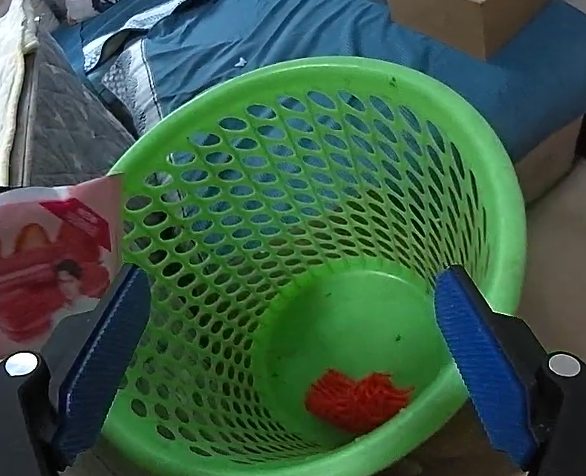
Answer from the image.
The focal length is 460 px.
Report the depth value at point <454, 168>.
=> 25.7 cm.
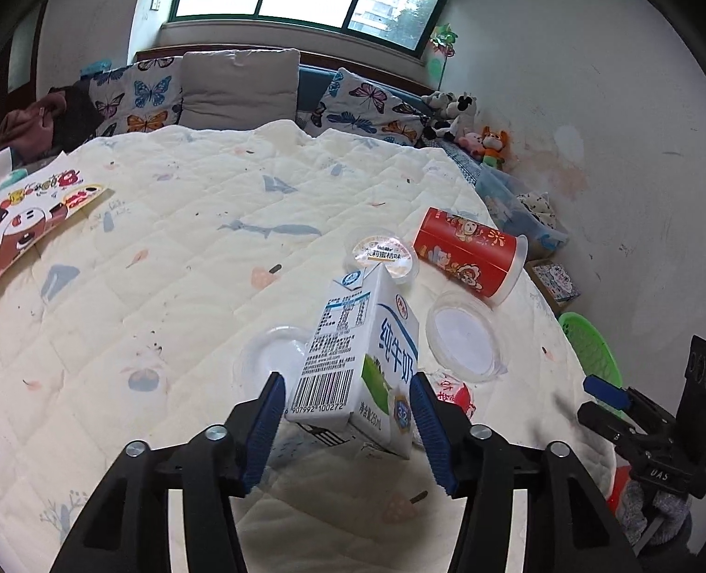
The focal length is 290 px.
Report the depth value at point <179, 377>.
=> 15.9 cm.
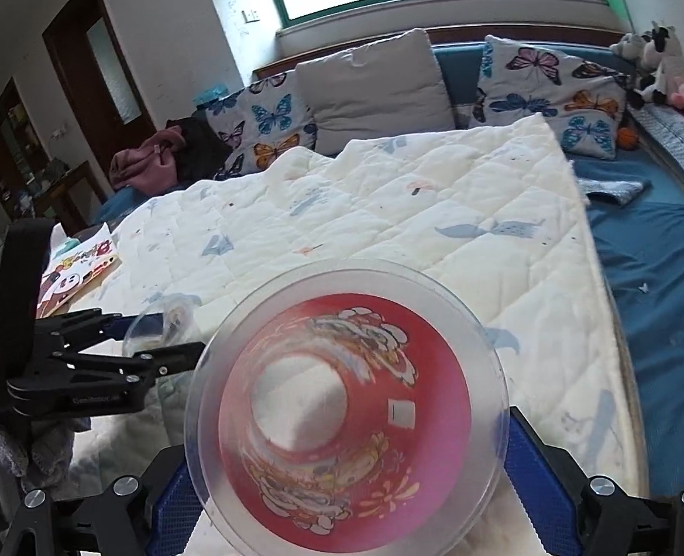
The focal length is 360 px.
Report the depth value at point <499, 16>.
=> 151.4 cm.
